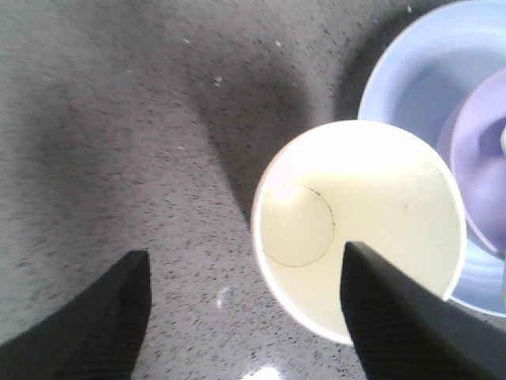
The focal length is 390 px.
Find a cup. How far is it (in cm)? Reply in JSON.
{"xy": [353, 180], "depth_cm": 21.4}
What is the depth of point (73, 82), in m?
0.285
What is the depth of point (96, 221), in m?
0.274
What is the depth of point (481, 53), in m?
0.298
